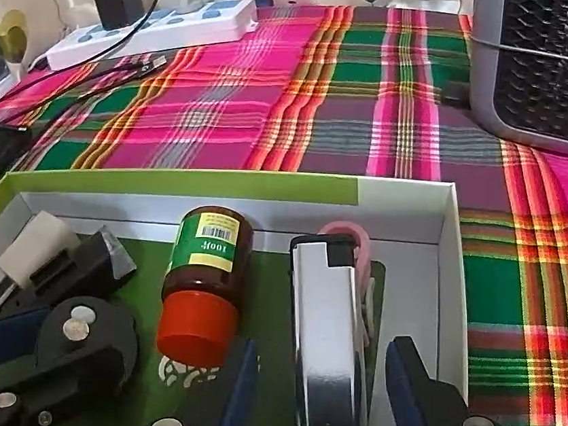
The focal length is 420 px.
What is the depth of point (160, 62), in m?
0.332
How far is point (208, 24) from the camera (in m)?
0.352
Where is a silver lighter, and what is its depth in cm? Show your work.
Pixel: (326, 316)
Edges: (295, 356), (363, 352)
Size in the image = √((363 − 295)² + (356 − 352)²) = 68 px
True size ≈ 2.1 cm
Depth = focal length × true size ÷ size in the image = 420 × 2.1 ÷ 68 = 13.0 cm
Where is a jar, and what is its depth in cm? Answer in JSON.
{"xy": [209, 261], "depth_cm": 14.1}
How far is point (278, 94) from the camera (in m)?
0.279
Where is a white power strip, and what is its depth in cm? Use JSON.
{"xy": [227, 18], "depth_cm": 34.9}
